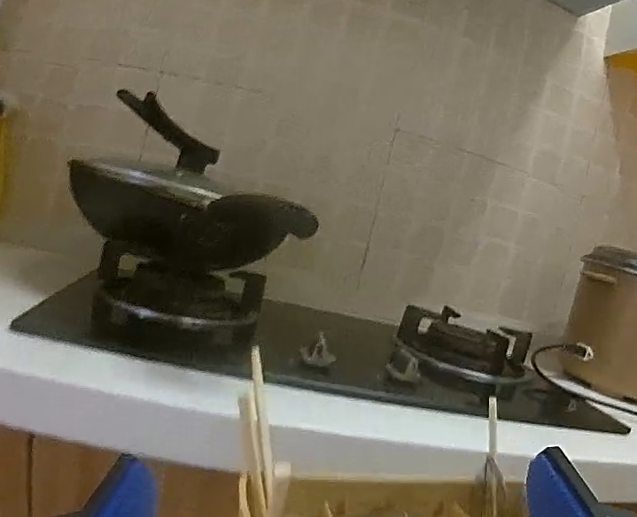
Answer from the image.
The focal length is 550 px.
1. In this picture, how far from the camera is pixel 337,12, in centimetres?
96.4 cm.
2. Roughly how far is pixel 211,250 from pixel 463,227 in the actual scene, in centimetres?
60.9 cm.
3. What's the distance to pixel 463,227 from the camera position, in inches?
41.6 in.
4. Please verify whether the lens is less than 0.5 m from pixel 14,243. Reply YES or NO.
NO.
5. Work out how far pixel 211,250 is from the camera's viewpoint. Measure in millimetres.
608 mm.
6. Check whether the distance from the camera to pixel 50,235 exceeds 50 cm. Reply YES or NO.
YES.
